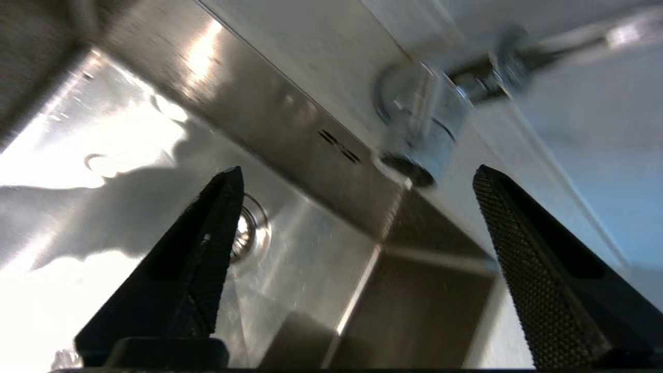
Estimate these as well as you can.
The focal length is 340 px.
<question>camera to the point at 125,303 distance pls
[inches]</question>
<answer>2.8 inches.</answer>
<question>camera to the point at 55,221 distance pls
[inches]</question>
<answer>12.2 inches.</answer>
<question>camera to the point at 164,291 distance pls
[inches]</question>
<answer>2.9 inches.</answer>
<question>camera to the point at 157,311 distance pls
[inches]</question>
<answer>2.8 inches.</answer>
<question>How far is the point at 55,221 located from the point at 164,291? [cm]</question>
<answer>About 32.2 centimeters, straight-line.</answer>
